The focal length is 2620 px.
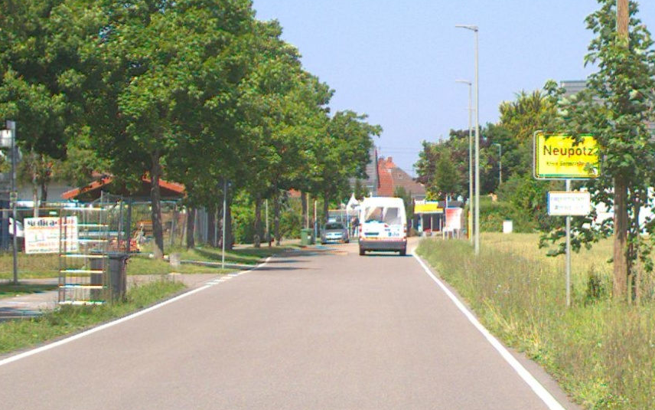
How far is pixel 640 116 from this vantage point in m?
37.1

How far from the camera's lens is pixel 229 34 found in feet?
262

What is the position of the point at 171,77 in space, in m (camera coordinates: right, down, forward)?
(-4.62, -3.74, 78.19)

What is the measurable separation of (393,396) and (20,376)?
4.51 metres

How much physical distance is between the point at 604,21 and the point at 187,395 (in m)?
15.6

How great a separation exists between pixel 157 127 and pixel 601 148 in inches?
1683

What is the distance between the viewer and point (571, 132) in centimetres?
3737

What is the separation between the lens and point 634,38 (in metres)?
37.6

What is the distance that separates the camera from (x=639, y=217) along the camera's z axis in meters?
37.3

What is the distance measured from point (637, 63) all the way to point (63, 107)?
1593 inches

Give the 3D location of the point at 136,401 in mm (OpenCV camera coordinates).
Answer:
(-1640, 1680, 22568)

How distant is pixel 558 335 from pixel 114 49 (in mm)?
45682

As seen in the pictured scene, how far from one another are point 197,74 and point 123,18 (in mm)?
2845

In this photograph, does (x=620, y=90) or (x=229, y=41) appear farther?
(x=229, y=41)

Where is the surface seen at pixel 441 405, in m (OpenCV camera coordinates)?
(0.97, 1.69, 22.29)

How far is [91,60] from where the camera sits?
78887 millimetres

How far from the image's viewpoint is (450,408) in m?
21.8

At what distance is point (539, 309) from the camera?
1402 inches

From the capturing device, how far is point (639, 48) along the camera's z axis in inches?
1460
